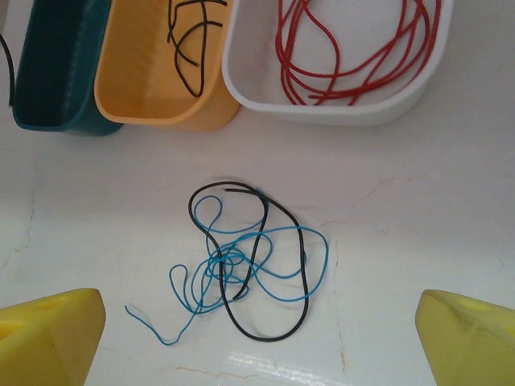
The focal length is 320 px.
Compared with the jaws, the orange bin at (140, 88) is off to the left.
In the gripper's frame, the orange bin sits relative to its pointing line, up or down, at 1.4 cm up.
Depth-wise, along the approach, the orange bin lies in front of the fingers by 32.3 cm.
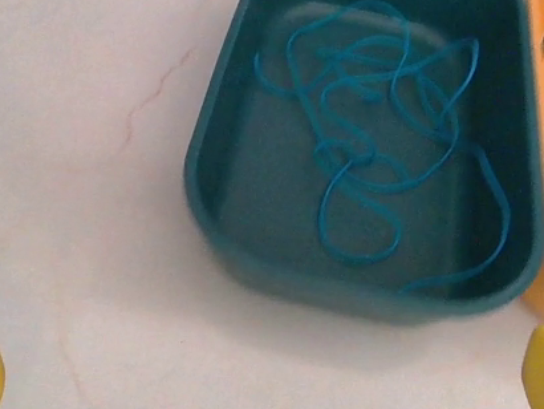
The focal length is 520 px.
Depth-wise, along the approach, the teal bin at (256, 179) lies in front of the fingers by 20.0 cm.
